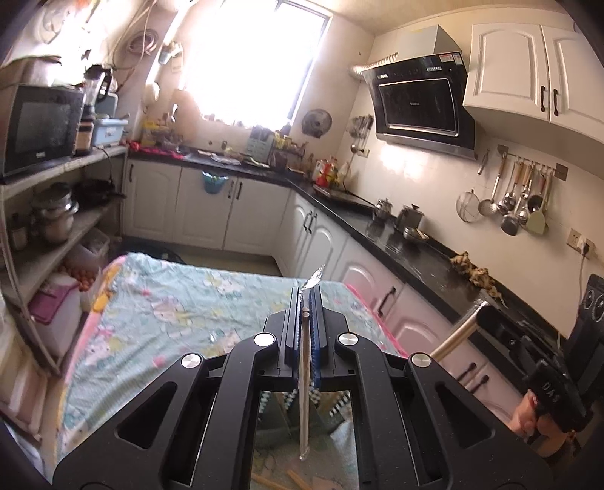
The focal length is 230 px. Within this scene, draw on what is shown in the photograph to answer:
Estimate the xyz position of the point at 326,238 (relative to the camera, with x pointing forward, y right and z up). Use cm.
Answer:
(121.8, 13.1, 1.3)

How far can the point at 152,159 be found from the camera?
126.5 centimetres

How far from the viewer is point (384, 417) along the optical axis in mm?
43

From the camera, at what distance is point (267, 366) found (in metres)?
0.069

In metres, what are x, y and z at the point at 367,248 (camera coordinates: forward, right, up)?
(0.906, 0.264, -0.034)

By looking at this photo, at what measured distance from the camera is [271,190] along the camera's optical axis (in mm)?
1675

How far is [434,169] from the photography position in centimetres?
121.4

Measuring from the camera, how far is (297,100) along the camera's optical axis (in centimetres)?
198.8

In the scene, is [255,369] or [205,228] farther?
[205,228]

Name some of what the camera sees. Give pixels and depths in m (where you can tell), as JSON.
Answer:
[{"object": "black counter", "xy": [415, 249]}, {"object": "wall", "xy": [517, 204]}, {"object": "pale blue cartoon-print cloth", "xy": [170, 309], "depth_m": 0.459}, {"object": "grey-green slotted utensil basket", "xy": [279, 422], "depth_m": 0.230}]

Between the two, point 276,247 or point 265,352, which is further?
point 276,247

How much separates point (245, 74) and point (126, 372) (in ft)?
7.620

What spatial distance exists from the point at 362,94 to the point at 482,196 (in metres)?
1.670

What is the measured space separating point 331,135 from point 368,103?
50.9 centimetres

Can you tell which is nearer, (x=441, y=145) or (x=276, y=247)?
(x=441, y=145)

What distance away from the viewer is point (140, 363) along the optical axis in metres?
0.304

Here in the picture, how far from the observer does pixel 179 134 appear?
1.662m

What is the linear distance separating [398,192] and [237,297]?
132.3cm
